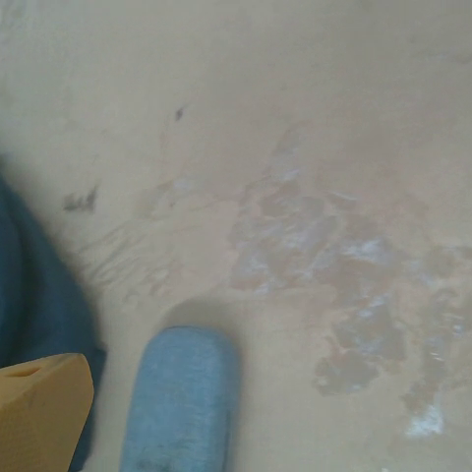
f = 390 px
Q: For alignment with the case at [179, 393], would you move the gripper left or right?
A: left
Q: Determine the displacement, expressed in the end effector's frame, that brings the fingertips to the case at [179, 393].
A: left: 5.8 centimetres, down: 10.3 centimetres and forward: 8.1 centimetres
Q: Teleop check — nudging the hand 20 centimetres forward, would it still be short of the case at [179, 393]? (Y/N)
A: N
